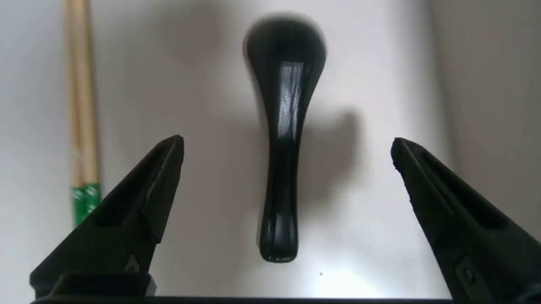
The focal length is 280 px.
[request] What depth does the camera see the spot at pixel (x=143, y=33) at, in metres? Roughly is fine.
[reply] 0.17 meters
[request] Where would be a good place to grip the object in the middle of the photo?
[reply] Around its narrow handle
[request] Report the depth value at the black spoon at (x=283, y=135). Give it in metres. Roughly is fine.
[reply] 0.16 meters
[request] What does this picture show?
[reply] A shiny black spoon lies on a pale surface, with thin wooden sticks with green ends to its left and two black gripper fingers at the lower edges.
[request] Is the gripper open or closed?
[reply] The gripper is open.
